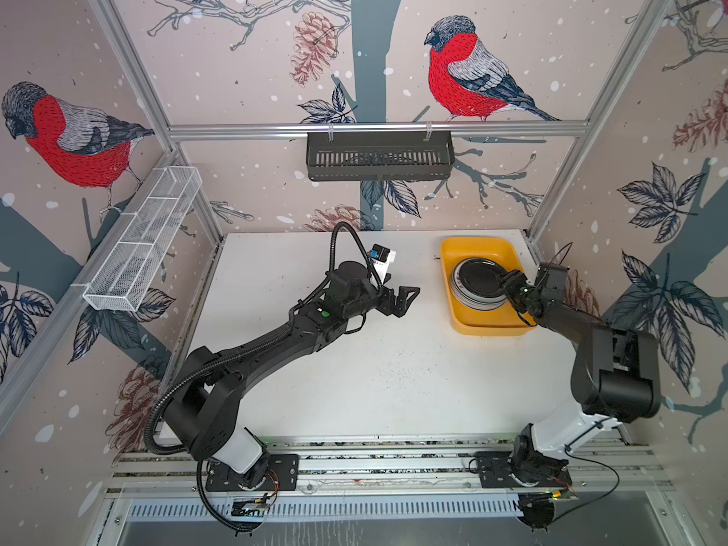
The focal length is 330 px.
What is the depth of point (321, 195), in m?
1.147
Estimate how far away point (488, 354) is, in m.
0.939
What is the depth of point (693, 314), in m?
0.652
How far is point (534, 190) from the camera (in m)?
1.130
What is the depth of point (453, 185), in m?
1.128
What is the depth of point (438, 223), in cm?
123.4
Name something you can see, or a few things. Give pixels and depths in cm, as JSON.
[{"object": "black hanging wire basket", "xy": [403, 158], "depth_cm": 106.9}]
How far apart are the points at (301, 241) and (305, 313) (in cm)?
67.1
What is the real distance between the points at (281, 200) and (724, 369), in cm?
115.8
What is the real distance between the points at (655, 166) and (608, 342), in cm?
49.4
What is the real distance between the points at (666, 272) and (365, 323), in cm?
65.5
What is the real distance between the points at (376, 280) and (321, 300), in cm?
11.9
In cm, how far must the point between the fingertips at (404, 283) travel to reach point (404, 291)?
10.2
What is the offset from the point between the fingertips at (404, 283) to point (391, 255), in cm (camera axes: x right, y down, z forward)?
-3.9, -6.7, -8.5
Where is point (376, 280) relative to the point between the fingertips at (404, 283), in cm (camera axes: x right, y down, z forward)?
-7.3, -1.4, -12.0
